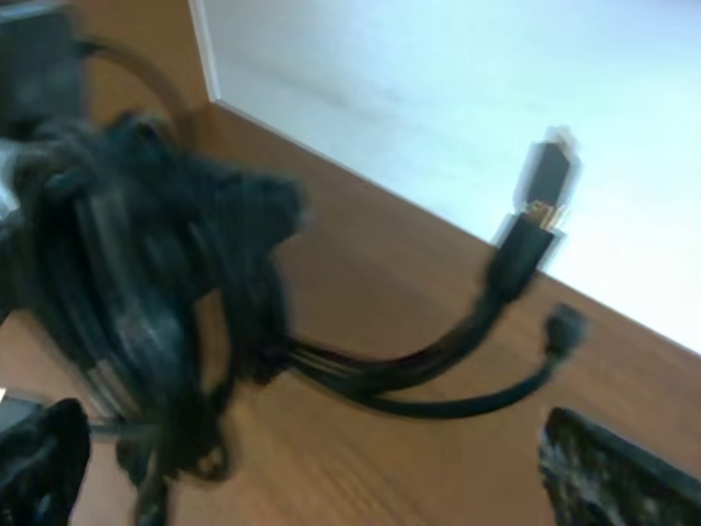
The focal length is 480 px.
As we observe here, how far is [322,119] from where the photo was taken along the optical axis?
2.839 ft

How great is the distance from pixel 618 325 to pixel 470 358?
20.4cm

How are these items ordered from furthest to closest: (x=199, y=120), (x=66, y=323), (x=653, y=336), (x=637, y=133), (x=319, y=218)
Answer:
(x=199, y=120) → (x=319, y=218) → (x=653, y=336) → (x=637, y=133) → (x=66, y=323)

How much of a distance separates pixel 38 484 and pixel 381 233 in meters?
0.69

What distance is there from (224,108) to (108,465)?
0.80 meters

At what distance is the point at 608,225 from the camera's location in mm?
595

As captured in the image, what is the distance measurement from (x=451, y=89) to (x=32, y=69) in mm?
570

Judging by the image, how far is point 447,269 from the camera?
0.70 metres

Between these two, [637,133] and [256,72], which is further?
[256,72]

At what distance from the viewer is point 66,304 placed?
16.7cm

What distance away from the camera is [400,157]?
0.78 metres

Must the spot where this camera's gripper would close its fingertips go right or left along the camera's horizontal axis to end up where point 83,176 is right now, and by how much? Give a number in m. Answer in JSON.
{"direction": "left", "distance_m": 0.087}

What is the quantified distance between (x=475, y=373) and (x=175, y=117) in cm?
83.4

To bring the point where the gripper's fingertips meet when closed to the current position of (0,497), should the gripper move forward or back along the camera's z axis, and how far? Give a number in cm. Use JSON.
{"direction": "back", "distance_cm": 3.0}

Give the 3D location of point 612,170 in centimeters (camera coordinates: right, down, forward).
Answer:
(29.8, -10.6, 55.6)

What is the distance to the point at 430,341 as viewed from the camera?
23.90 inches

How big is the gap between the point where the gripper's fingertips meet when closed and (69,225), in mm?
125

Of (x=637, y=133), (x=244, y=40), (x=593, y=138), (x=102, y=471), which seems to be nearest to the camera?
(x=102, y=471)

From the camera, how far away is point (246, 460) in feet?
1.62

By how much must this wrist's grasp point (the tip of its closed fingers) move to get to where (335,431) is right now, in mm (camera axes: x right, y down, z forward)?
(-11, 150, 425)

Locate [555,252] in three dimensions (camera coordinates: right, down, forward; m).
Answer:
(0.280, -0.015, 0.666)

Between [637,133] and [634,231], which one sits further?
[634,231]

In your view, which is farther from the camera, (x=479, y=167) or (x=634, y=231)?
(x=479, y=167)

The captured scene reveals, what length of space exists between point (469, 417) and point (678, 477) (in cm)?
49.3

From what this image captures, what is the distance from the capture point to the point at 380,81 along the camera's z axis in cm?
72.1

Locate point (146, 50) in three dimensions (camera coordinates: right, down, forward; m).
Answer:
(-0.406, -0.424, 0.914)

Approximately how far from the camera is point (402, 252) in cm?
72.4
